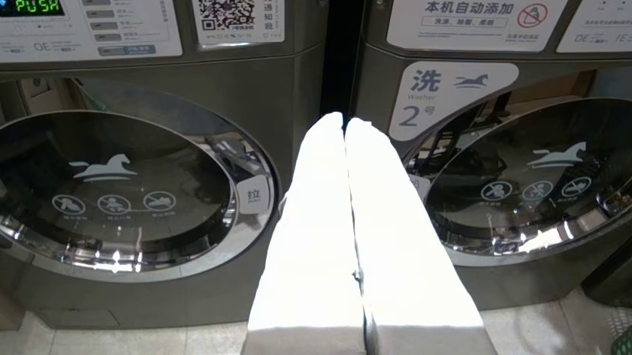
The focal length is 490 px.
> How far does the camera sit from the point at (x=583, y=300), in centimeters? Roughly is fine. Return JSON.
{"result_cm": 138}
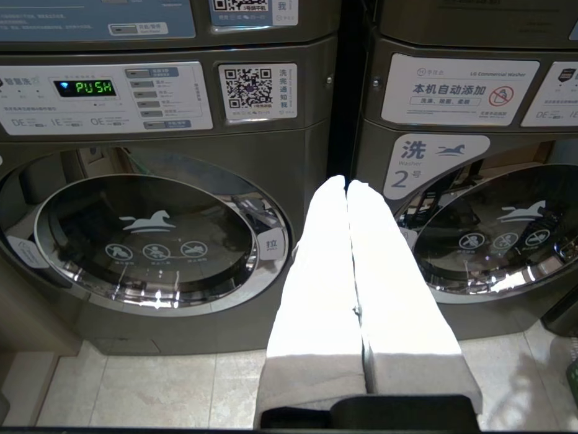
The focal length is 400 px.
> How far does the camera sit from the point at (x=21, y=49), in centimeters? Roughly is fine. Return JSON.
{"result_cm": 49}
